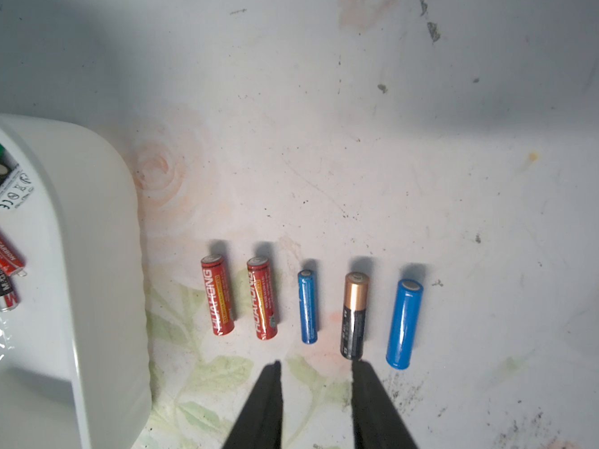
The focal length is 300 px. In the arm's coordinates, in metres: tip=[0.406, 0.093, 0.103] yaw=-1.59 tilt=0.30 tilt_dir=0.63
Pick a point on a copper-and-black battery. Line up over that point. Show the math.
Copper-and-black battery: at (357, 281)
Where the gripper would land: (335, 254)
Error right in the picture ~ 0.014 m
Error up in the picture ~ -0.010 m
Picture right, in the arm's axes = (cos(yaw), sin(yaw)) = (cos(-1.59), sin(-1.59)) = (-0.019, -1.000)
Picture up, in the arm's axes = (-sin(yaw), cos(yaw)) = (1.000, -0.019)
Move = error right * picture right + error up * picture up = 0.014 * (-0.019, -1.000) + (-0.010) * (1.000, -0.019) = (-0.010, -0.014) m
Goal = tip + move = (0.406, 0.093) + (-0.010, -0.014) = (0.396, 0.079) m
Length of the move = sqrt((-0.010)**2 + (-0.014)**2) = 0.017 m
Lined up already (within 0.02 m)? 0.017 < 0.02, so yes
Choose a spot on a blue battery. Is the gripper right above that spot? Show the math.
Blue battery: at (408, 298)
Where the gripper would land: (335, 254)
Error right in the picture ~ 0.042 m
Error up in the picture ~ -0.017 m
Picture right, in the arm's axes = (cos(yaw), sin(yaw)) = (cos(-1.59), sin(-1.59)) = (-0.019, -1.000)
Picture up, in the arm's axes = (-sin(yaw), cos(yaw)) = (1.000, -0.019)
Move = error right * picture right + error up * picture up = 0.042 * (-0.019, -1.000) + (-0.017) * (1.000, -0.019) = (-0.018, -0.042) m
Goal = tip + move = (0.406, 0.093) + (-0.018, -0.042) = (0.388, 0.051) m
Length of the move = sqrt((-0.018)**2 + (-0.042)**2) = 0.046 m
Lined up (within 0.02 m)? 0.046 >= 0.02, so no
